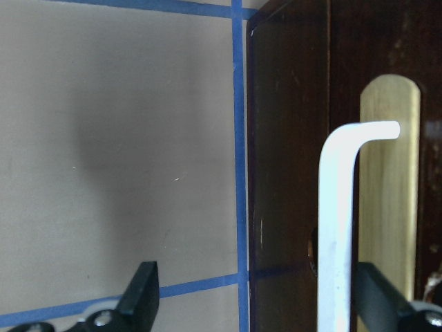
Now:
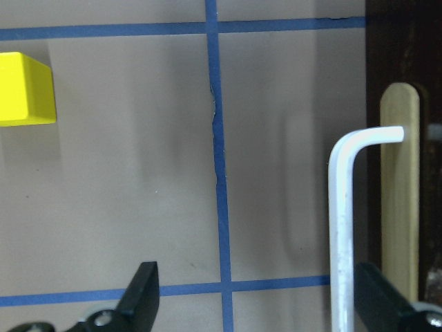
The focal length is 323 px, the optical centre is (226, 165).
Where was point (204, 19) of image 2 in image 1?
out of view
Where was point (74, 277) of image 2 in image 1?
out of view
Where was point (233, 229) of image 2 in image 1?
out of view
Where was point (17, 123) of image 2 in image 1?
out of view
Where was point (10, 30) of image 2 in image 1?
out of view
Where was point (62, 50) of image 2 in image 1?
out of view
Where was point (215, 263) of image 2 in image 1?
out of view
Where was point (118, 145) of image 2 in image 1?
out of view
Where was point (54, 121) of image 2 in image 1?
out of view
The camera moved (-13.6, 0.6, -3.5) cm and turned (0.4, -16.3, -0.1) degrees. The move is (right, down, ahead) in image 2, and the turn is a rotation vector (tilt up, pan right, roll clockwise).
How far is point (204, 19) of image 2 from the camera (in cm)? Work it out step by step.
Same point in image 1: out of view, so can't triangulate
Depth by eye ≈ 28.7 cm
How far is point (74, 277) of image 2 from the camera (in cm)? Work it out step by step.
Same point in image 1: out of view, so can't triangulate
Depth by eye ≈ 30.3 cm
